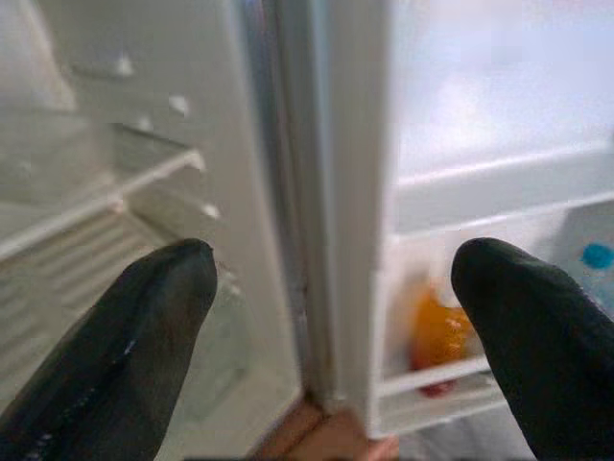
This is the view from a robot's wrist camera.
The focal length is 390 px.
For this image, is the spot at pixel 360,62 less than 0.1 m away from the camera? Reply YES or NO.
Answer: NO.
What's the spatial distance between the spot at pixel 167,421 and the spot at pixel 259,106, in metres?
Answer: 0.282 m.
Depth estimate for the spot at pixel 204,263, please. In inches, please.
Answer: 3.8 in.
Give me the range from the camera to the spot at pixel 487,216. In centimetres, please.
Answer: 32.6 cm.
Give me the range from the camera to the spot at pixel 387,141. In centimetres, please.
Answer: 23.9 cm.
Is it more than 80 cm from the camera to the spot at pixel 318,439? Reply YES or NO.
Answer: NO.
